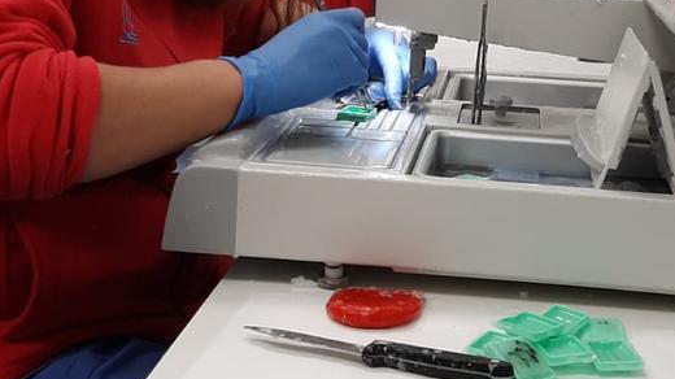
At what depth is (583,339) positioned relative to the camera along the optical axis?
845 millimetres

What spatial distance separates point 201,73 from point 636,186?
443 mm

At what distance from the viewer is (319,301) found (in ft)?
3.09

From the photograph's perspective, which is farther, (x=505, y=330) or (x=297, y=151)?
(x=297, y=151)

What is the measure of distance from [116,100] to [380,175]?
245 millimetres

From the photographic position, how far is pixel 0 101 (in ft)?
2.80

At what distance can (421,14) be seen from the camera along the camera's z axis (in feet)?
3.59

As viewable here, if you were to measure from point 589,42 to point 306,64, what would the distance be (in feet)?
1.01

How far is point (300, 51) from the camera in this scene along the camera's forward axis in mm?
1103

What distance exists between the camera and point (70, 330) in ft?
3.41

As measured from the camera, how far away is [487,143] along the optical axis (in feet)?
3.63

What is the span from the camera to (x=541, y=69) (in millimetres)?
1660

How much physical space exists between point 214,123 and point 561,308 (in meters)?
0.37

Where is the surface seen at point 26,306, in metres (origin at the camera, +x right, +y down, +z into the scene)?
(-0.29, 0.11, 1.00)

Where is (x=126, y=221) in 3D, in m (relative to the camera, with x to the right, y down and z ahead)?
(-0.22, 0.03, 1.08)

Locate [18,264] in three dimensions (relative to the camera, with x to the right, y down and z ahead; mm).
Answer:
(-300, 69, 1008)

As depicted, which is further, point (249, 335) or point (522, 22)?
point (522, 22)

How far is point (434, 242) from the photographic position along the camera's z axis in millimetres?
919

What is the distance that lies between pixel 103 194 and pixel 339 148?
24cm

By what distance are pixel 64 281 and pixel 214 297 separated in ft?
0.57
